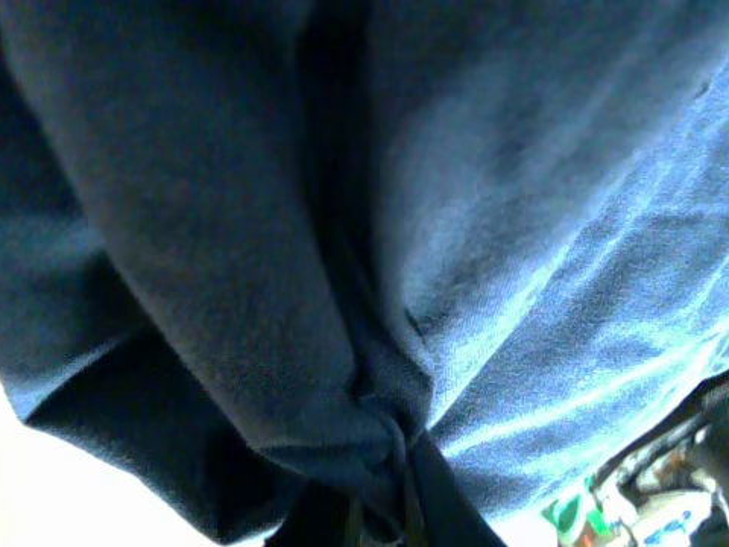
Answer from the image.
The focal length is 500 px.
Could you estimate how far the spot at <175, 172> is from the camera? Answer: 0.067 m
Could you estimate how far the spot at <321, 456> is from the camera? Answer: 0.078 m
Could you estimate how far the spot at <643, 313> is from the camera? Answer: 0.145 m
